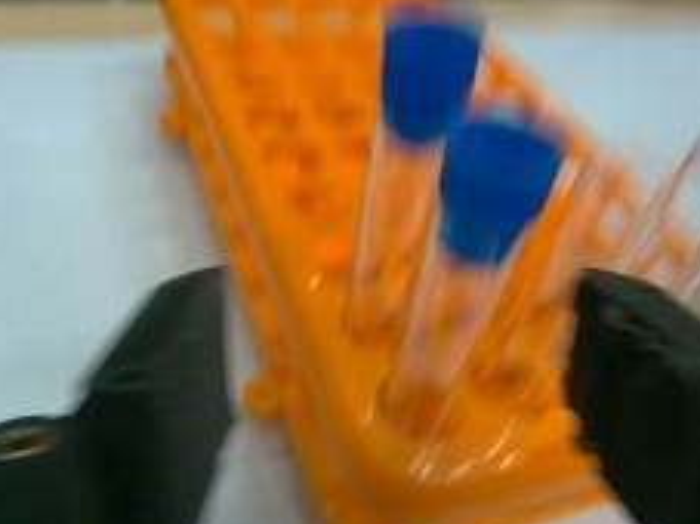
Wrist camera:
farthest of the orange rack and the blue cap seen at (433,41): the orange rack
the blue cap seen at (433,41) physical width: 14 mm
